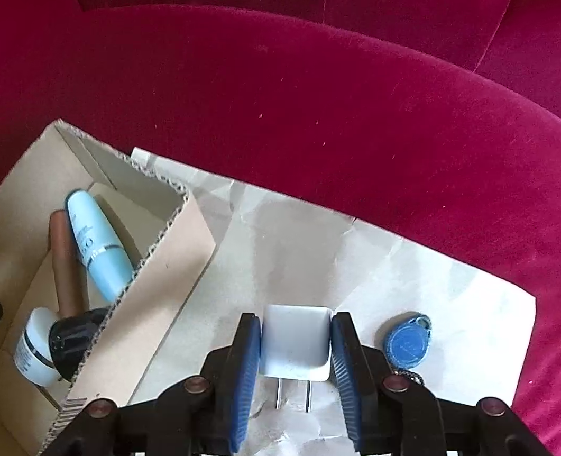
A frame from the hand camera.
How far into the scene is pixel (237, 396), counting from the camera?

7.3 centimeters

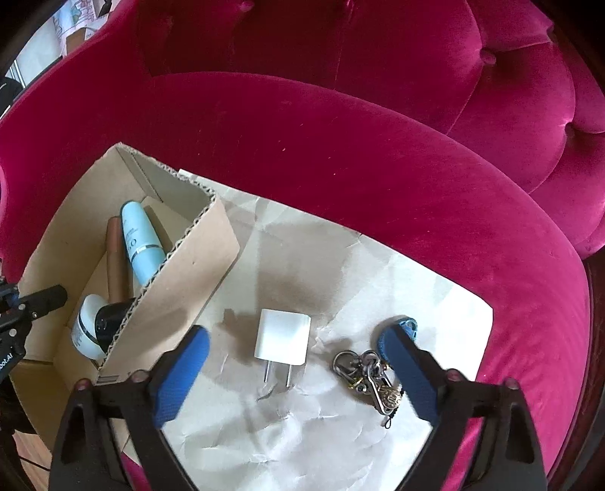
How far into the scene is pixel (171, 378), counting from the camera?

6.7 centimeters

